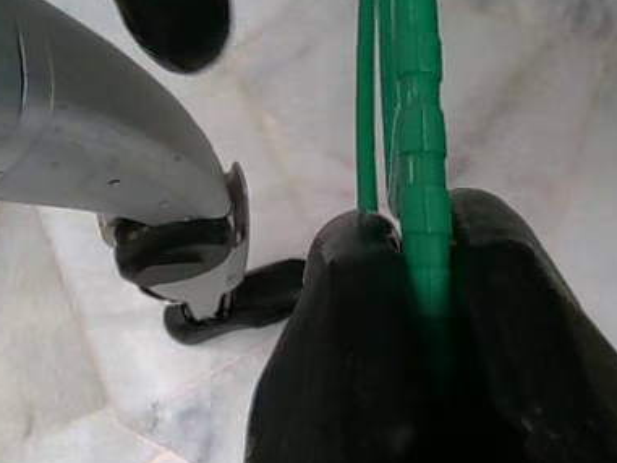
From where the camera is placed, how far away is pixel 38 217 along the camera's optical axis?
0.854 metres

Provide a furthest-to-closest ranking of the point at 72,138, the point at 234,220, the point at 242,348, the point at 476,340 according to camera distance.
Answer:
the point at 242,348
the point at 234,220
the point at 72,138
the point at 476,340

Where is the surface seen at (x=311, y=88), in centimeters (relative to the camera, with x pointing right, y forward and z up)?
(0.6, 80.1, 17.1)

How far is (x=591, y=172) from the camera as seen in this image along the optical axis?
0.754m

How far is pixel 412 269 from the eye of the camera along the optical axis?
2.78 inches

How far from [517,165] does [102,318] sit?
0.527 meters

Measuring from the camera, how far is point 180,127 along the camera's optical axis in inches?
13.92

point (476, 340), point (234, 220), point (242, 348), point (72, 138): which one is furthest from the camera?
point (242, 348)

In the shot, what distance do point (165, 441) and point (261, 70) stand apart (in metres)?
0.453

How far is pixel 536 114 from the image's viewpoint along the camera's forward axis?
0.794m

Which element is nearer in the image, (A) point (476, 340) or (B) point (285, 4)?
(A) point (476, 340)

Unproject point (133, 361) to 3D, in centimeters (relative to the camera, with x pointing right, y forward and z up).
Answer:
(-20.2, 77.3, -15.2)

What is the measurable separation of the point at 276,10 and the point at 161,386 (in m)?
0.481

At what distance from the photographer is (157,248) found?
1.328 feet

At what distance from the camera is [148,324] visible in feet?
2.564

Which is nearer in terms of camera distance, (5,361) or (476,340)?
(476,340)

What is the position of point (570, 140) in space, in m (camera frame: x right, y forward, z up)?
(0.317, 0.773, 0.110)

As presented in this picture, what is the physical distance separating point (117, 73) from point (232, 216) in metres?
0.146

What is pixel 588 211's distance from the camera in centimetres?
73.8

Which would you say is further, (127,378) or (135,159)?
(127,378)

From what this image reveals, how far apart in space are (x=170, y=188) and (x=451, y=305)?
30.5 centimetres

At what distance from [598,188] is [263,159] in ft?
1.296

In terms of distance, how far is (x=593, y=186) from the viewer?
0.747 m
